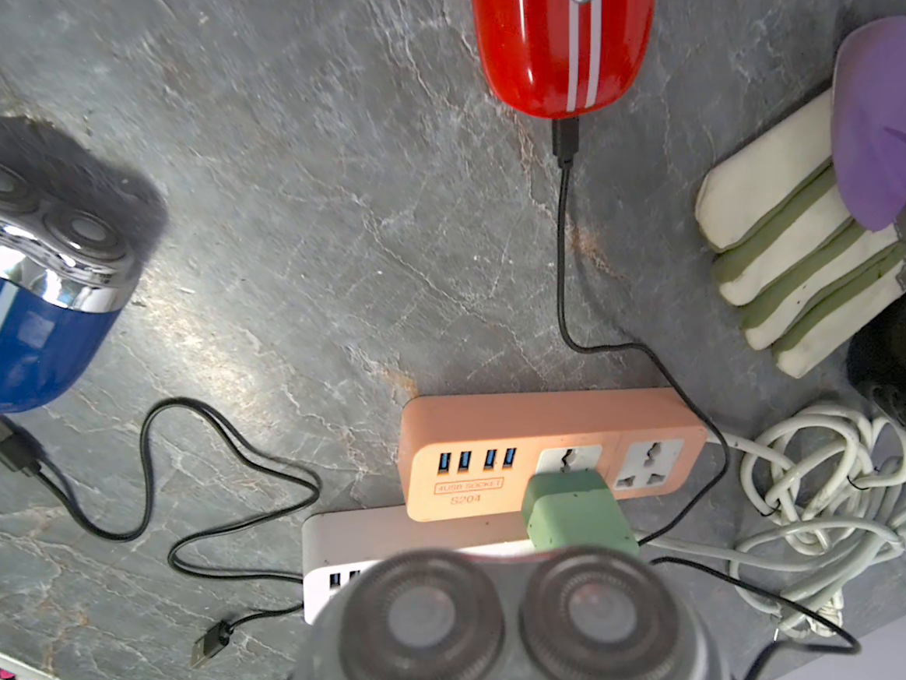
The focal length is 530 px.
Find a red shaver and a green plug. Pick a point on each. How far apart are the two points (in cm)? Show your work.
Red shaver: pixel (563, 9), depth ≈ 14.6 cm
Green plug: pixel (575, 513), depth ≈ 24.1 cm
Gap across the image ≈ 15.6 cm
Depth gap = 24.1 − 14.6 = 9.5 cm
Straight-line distance = √(gap across the image² + depth gap²) = √(15.6² + 9.5²) = 18.3 cm
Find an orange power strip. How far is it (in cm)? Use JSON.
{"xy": [547, 452], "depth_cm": 25.1}
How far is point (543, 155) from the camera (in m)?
0.201
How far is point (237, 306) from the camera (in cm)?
20.0
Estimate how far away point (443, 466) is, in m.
0.237
